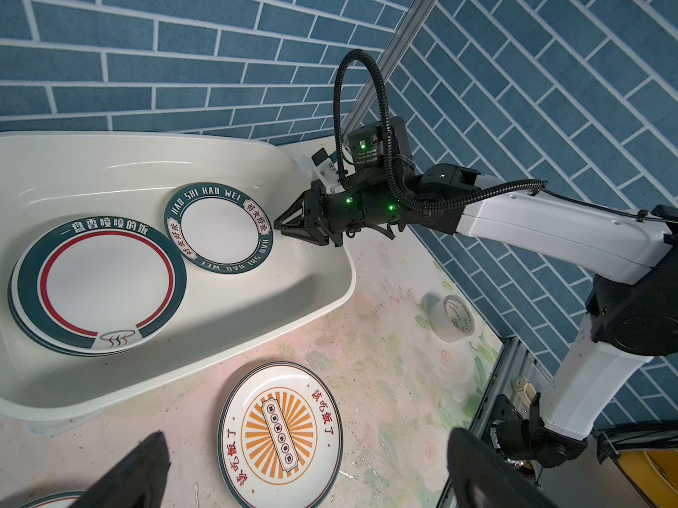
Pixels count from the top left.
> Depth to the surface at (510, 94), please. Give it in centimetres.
It's roughly 68.0 cm from the lens.
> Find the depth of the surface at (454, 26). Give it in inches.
Estimated at 27.7 in.
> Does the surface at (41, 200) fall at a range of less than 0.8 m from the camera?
Yep.
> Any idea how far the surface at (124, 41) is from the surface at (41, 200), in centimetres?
Roughly 22.2 cm in a straight line.
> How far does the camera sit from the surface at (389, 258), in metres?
Estimated at 0.709 m.
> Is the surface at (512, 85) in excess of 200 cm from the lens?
Nope.
